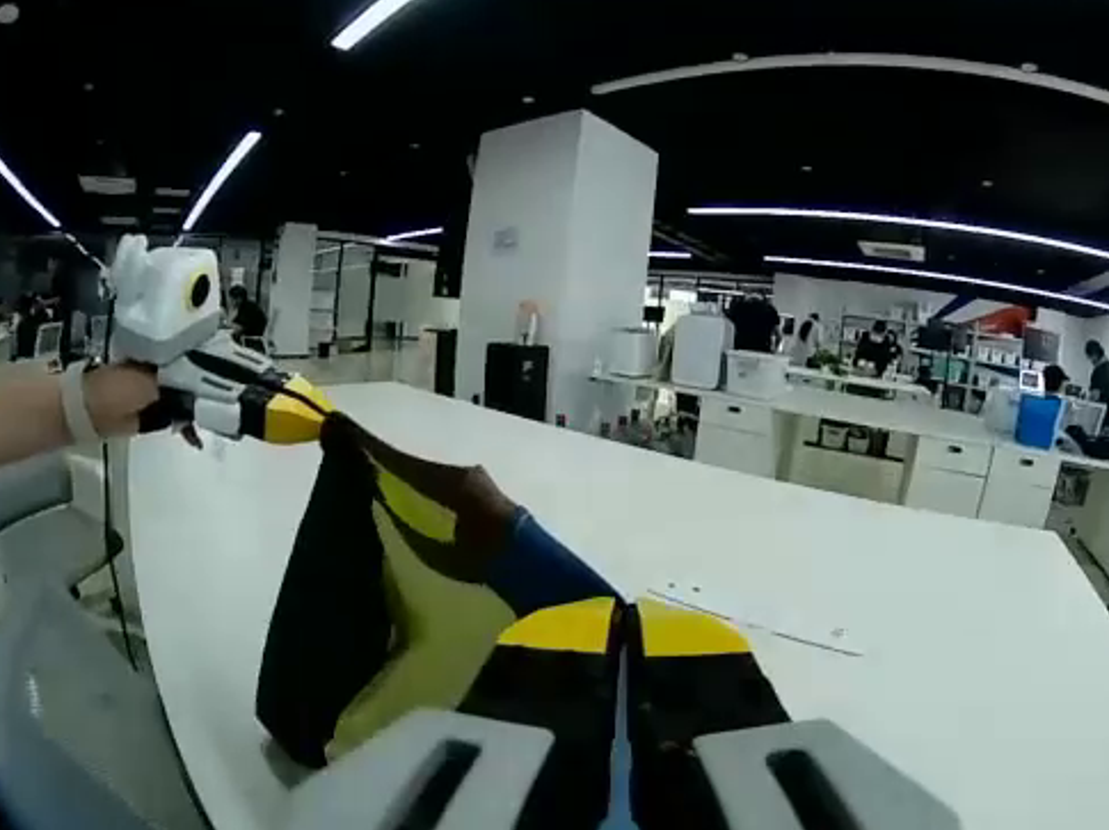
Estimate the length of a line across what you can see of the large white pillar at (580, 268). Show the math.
Real size ≈ 136.1 cm
Edges: (466, 257), (645, 275)
Apparent size = sqrt((645 - 466)^2 + (275 - 257)^2) = 180 px
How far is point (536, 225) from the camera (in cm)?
308.2
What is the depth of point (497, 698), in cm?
6.5
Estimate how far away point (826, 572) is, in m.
0.642
